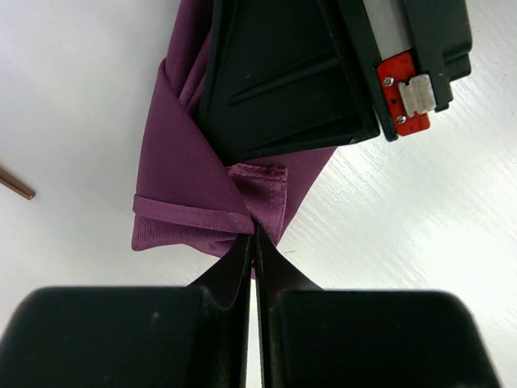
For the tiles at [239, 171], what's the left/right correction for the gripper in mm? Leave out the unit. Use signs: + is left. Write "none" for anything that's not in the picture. none
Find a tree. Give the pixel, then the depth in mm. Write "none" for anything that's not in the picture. none
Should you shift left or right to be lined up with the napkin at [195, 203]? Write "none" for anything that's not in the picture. left
